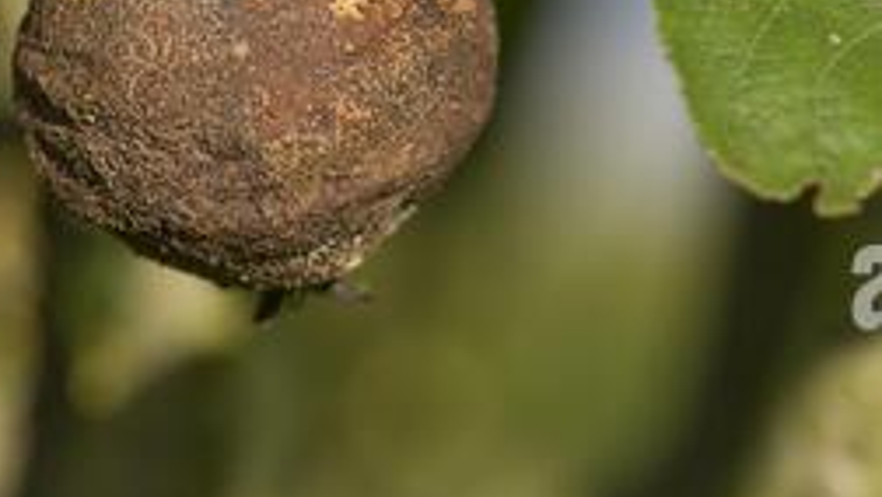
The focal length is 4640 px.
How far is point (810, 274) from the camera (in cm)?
69.0
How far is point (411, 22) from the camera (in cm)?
50.3
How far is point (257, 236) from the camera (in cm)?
50.1
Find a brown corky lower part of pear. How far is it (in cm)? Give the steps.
Location: (260, 82)
Endpoints: (29, 131), (491, 33)
Size in the image = √((491 - 29)² + (131 - 33)²) = 472 px
Physical size ≈ 5.1 cm
Depth = focal length · physical size / size in the image = 4640 · 5.1 / 472 = 50.1 cm
